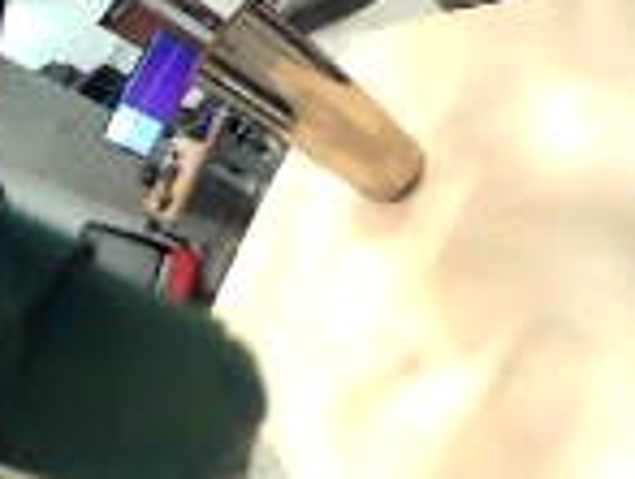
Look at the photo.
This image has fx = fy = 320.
Compared to point (477, 84), how much farther from the lens is point (183, 135) (inches)? Round it. Don't use digits. Fifty-one inches.
how far apart point (218, 127) and point (477, 84)
Answer in inches. Round it. Don't use digits. Forty-two inches.
How far is point (326, 71) from me, looking through this camera (inches)? Round it. Don't use digits. Twelve inches.
which one closer to camera, point (568, 472) or point (218, 127)? Point (568, 472).
